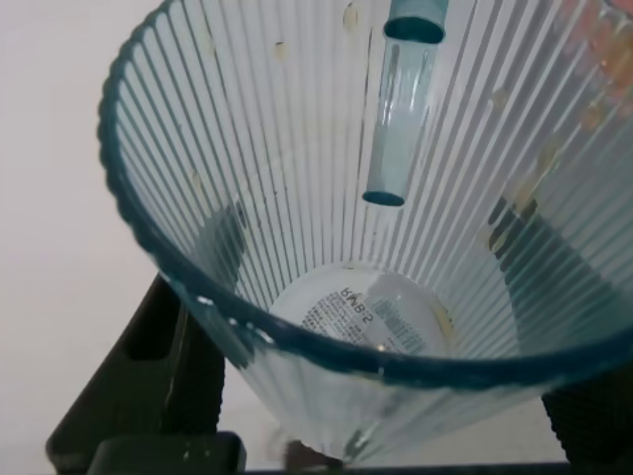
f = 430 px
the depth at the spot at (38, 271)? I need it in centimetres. Around 30.5cm.
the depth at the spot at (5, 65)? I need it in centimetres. Around 29.4cm.
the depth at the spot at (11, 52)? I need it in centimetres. Around 29.1cm.
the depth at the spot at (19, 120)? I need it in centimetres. Around 29.8cm.
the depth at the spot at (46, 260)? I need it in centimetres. Around 30.4cm.
